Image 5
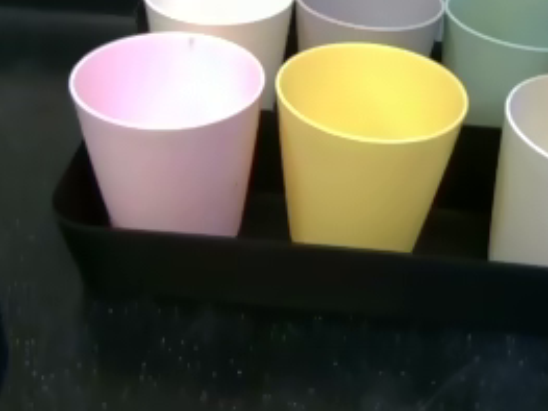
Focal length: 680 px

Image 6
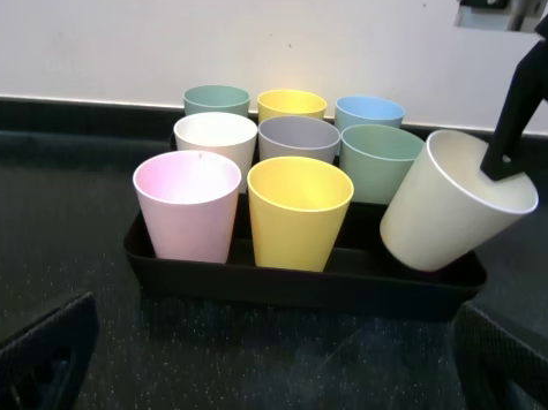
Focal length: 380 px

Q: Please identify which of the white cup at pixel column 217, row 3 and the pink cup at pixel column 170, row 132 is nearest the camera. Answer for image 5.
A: the pink cup
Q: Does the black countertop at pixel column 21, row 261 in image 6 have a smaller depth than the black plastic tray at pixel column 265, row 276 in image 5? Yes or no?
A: no
